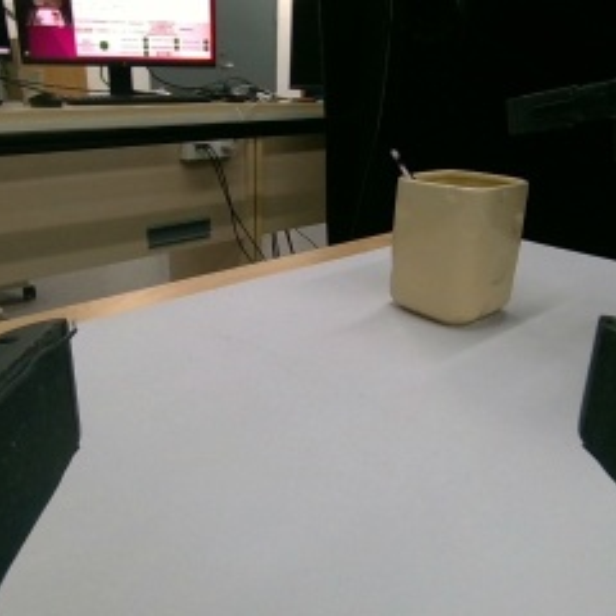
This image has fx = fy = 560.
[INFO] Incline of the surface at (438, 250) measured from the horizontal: 88 deg
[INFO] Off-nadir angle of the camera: 68 deg
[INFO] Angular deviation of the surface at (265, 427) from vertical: 90 deg
